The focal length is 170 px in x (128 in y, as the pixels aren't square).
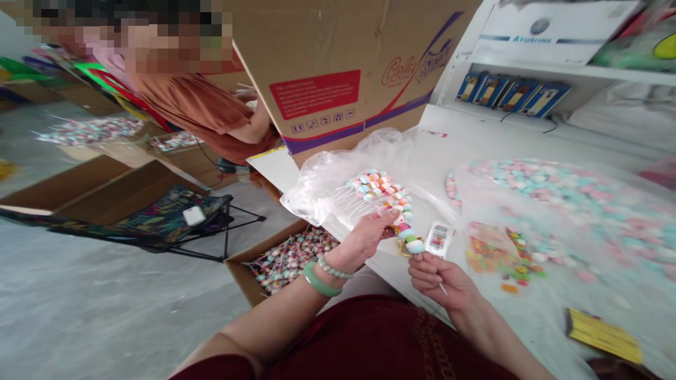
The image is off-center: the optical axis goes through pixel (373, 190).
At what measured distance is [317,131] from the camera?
1.541 feet

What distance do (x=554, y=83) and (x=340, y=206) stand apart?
4.260ft

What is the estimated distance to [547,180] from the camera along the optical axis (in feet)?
1.530

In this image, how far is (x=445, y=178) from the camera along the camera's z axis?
0.597 meters

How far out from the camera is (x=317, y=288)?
235mm

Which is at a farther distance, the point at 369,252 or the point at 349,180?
the point at 349,180

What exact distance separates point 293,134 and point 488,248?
0.608 metres

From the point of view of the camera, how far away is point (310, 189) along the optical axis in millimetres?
460

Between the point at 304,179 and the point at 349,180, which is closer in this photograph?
the point at 304,179

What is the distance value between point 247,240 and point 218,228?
0.344m

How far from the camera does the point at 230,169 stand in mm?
907

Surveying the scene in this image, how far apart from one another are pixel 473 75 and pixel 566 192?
1.116m

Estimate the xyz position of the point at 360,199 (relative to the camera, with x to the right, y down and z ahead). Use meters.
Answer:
(-0.037, 0.036, 0.491)

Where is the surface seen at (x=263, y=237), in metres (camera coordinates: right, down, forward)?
(-0.716, 0.413, 1.102)

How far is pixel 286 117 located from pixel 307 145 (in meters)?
0.129

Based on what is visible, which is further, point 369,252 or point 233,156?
point 233,156

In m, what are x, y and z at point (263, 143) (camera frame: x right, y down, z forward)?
(-0.529, -0.295, 0.816)

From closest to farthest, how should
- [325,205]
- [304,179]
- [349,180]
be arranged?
[325,205], [304,179], [349,180]

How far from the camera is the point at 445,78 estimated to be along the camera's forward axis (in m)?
0.962

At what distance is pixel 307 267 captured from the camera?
0.259m

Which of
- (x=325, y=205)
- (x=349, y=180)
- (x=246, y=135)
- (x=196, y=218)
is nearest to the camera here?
(x=325, y=205)

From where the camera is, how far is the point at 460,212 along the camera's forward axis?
44.6 centimetres

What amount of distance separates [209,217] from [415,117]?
118.4cm
